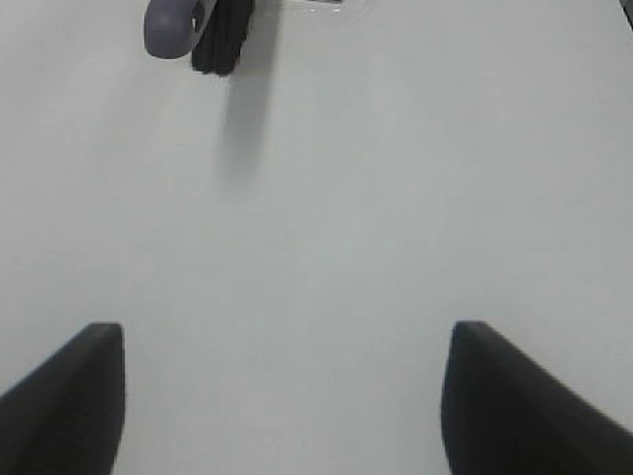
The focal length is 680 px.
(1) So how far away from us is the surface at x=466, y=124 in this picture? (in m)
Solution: 0.516 meters
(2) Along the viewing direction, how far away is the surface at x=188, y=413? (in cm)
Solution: 36.0 centimeters
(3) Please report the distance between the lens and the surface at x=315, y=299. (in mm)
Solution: 409 millimeters
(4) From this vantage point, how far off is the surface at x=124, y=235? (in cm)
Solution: 42.0 centimeters
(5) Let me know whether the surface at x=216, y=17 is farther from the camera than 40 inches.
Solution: no
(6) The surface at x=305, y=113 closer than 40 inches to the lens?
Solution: yes
